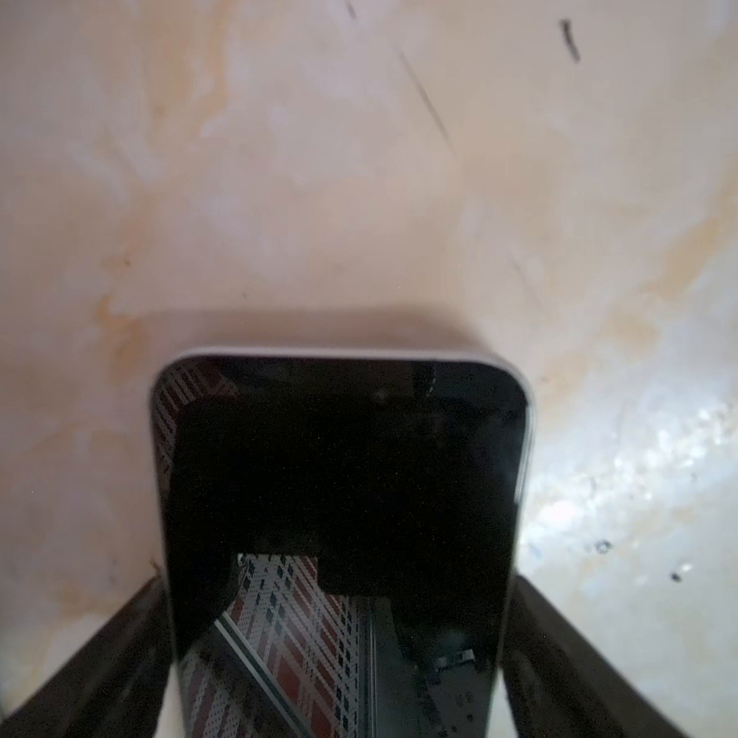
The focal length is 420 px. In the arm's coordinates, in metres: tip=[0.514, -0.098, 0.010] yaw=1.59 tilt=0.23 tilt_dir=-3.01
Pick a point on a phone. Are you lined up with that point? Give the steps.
Phone: pixel (305, 616)
Spot straight below the gripper: (332, 604)
Error right in the picture ≈ -0.005 m
Error up in the picture ≈ 0.008 m, after correcting for the viewing angle (in raw pixels, the point is below the landing spot)
Picture right, in the arm's axes = (cos(yaw), sin(yaw)) = (cos(1.59), sin(1.59)) = (-0.019, 1.000)
Picture up, in the arm's axes = (-sin(yaw), cos(yaw)) = (-1.000, -0.019)
Move = error right × picture right + error up × picture up = -0.005 × (-0.019, 1.000) + 0.008 × (-1.000, -0.019) = (-0.008, -0.005) m
Target = tip + move = (0.514, -0.098) + (-0.008, -0.005) = (0.506, -0.103) m
Distance to move = √((-0.008)² + (-0.005)²) = 0.009 m
Lined up (within 0.02 m)? 0.009 < 0.02, so yes
